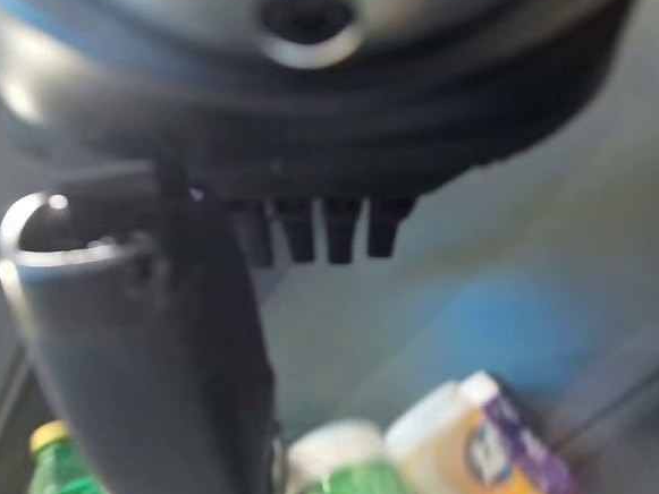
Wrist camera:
> Report the depth value at the spot at column 65, row 152. Give it in centimeters. Answer in JSON.
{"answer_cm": 5.0}
> between the spot at column 522, row 22 and the spot at column 250, row 202 which is further from camera
Answer in JSON.
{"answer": "spot at column 250, row 202"}
> Report the point-to-point distance between the spot at column 365, row 194 and the spot at column 89, row 107. Give it in centimeters. Answer in JSON.
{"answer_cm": 4.2}
> Roughly how far is the spot at column 150, row 27 from the spot at column 522, row 22 in the actual scene? Give it in centimeters. Answer in JSON.
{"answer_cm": 4.9}
> What's the camera depth reading for the spot at column 150, row 27? Give it in centimeters. Answer in JSON.
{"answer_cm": 4.3}
> Looking at this photo, what's the depth of the spot at column 365, row 194? Give it in centimeters. Answer in JSON.
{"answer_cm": 6.1}
> Need depth of the spot at column 36, row 340 from the camera. Give it in centimeters. Answer in JSON.
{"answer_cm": 4.4}
> Compute the depth of the spot at column 89, row 107 in camera coordinates. Give it in centimeters. Answer in JSON.
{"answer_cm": 4.6}
